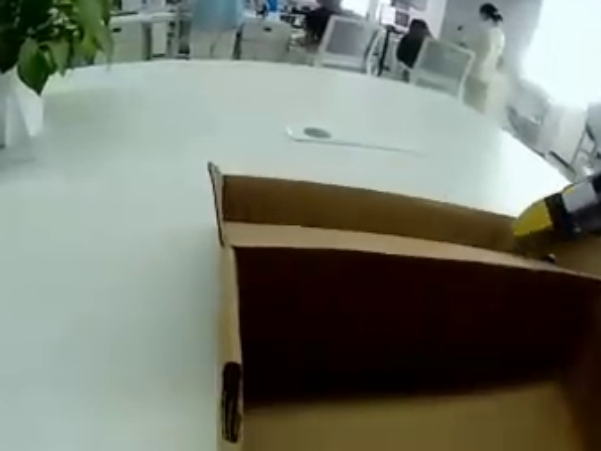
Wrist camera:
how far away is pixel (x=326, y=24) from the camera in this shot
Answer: I'd estimate 226.8 cm.
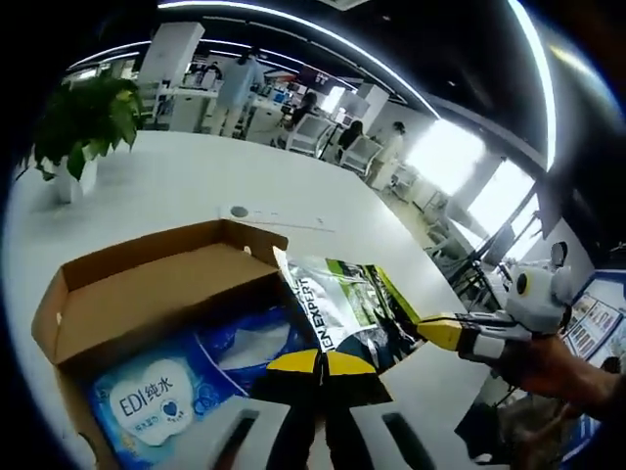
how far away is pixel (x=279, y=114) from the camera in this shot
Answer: I'd estimate 225.9 cm.
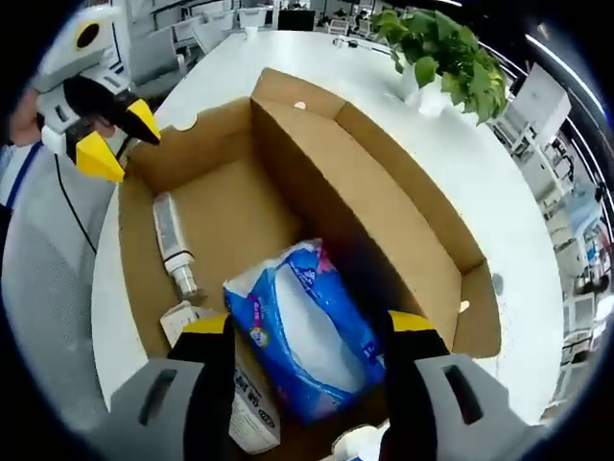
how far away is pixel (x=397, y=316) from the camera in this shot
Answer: I'd estimate 9.3 cm.
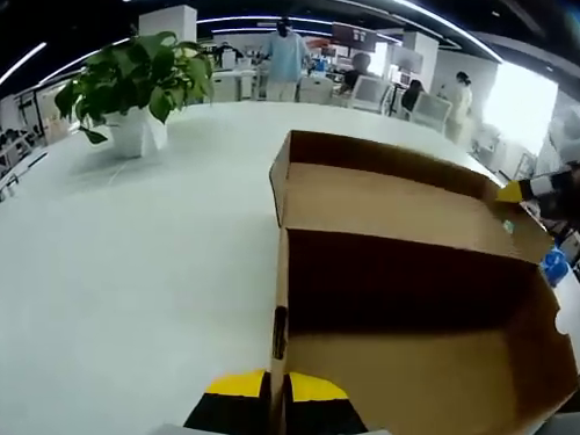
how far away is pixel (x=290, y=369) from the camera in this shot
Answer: I'd estimate 15.5 cm.
